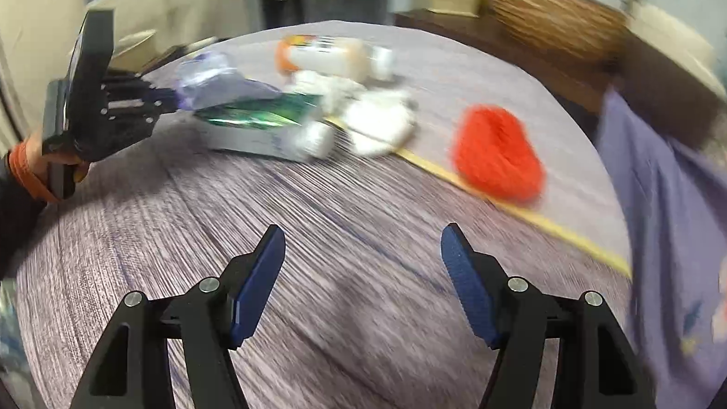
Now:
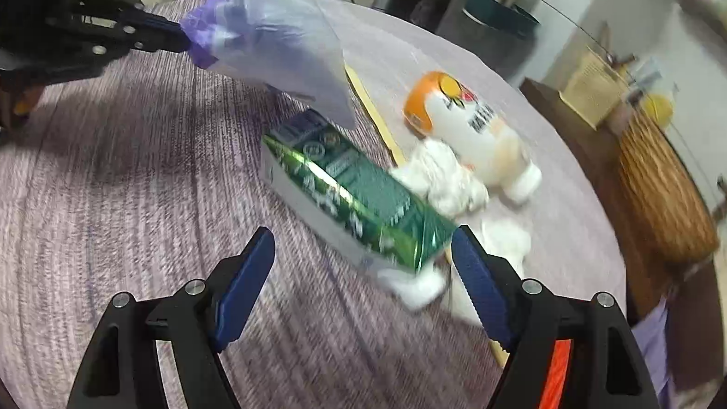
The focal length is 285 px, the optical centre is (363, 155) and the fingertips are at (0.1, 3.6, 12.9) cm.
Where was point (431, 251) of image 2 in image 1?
[306, 110]
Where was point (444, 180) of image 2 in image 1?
[316, 88]
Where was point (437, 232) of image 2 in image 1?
[306, 101]
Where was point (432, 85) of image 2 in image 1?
[285, 45]
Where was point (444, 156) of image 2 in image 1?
[309, 75]
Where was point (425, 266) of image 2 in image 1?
[306, 119]
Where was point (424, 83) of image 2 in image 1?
[280, 47]
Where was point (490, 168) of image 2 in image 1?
[347, 67]
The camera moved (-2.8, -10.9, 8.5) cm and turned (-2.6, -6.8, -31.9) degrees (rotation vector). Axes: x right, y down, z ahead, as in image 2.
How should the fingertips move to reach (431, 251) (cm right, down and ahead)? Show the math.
Match in image 1: (306, 110)
Lens distortion: small
Without the rotation = (306, 110) rotated by (2.6, 6.8, 31.9) degrees = (374, 84)
Parallax in y = 84 − 251 = -167 px
Pixels from centre = 84 − 155 = -71 px
Depth = (focal length × move down − pixels from centre × move ahead) / parallax = (285 × (-10.9) − (-71) × 8.5) / (-167) = (-3106.5 − (-603.5)) / (-167) = -2503 / (-167) = 15.0 cm
Right of the camera ≈ 3.8 cm
Down from the camera ≈ 5.4 cm
From the fingertips = (right, down, depth) − fingertips = (3.8, 5.4, 15.0) − (0.1, 3.6, 12.9) = (3.7, 1.8, 2.1) cm
Would closing now pinch that exact spot? no
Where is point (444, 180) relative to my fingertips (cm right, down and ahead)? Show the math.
Match in image 1: (316, 88)
Lens distortion: small
Without the rotation = (316, 88) rotated by (2.6, 6.8, 31.9) degrees = (394, 69)
Parallax in y = 69 − 180 = -111 px
Pixels from centre = 69 − 155 = -86 px
Depth = (focal length × move down − pixels from centre × move ahead) / parallax = (285 × (-10.9) − (-86) × 8.5) / (-111) = (-3106.5 − (-731)) / (-111) = -2375.5 / (-111) = 21.4 cm
Right of the camera ≈ 6.3 cm
Down from the camera ≈ 1.9 cm
From the fingertips = (right, down, depth) − fingertips = (6.3, 1.9, 21.4) − (0.1, 3.6, 12.9) = (6.2, -1.7, 8.5) cm
Would closing now pinch that exact spot? no
